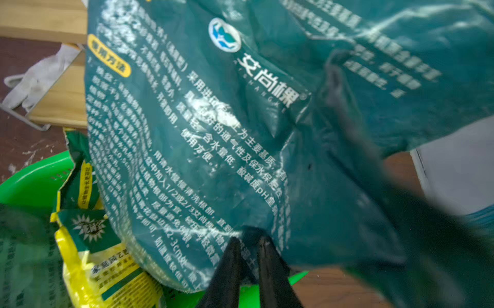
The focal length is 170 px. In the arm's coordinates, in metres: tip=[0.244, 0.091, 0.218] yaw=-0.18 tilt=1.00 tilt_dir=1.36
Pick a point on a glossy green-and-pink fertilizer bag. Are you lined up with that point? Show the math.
Glossy green-and-pink fertilizer bag: pixel (244, 99)
Going straight down, the gripper lands at: (249, 248)
Error right in the image: about -0.005 m
Error up in the image: about 0.055 m
Image right, in the arm's axes = (cos(yaw), sin(yaw)) = (cos(-0.18), sin(-0.18)) = (0.984, -0.179)
Image up, in the arm's axes = (-sin(yaw), cos(yaw)) = (0.179, 0.984)
Move = error right * image right + error up * image up = -0.005 * (0.984, -0.179) + 0.055 * (0.179, 0.984) = (0.005, 0.055) m
New position = tip + move = (0.244, 0.091) + (0.005, 0.055) = (0.249, 0.146) m
Length of the move = sqrt(0.005^2 + 0.055^2) = 0.055 m
Lined up (within 0.02 m)? 0.055 >= 0.02, so no
